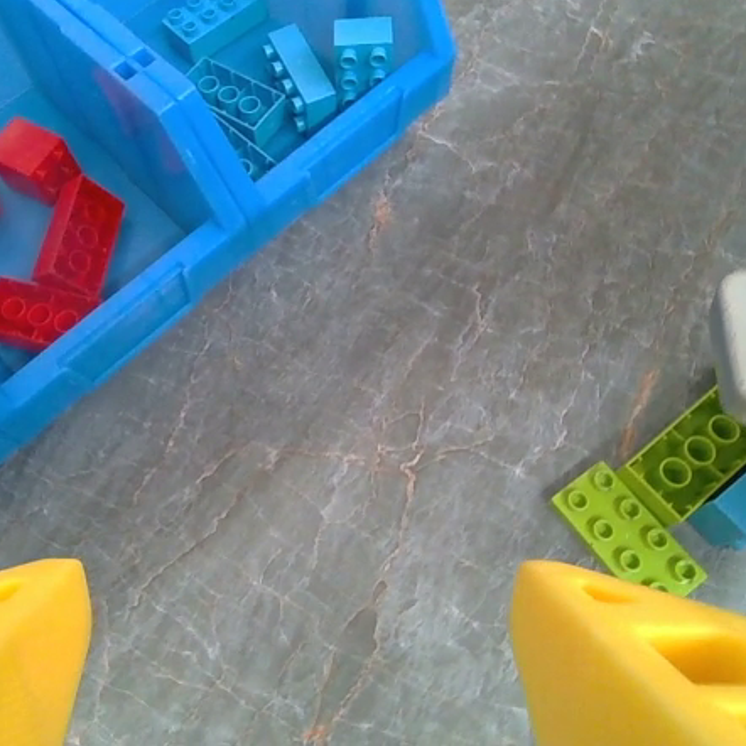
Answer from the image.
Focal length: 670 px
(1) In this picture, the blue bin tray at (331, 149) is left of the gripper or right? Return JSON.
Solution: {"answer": "right"}
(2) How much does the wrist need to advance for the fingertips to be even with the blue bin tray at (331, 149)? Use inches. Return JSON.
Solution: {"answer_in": 11.2}
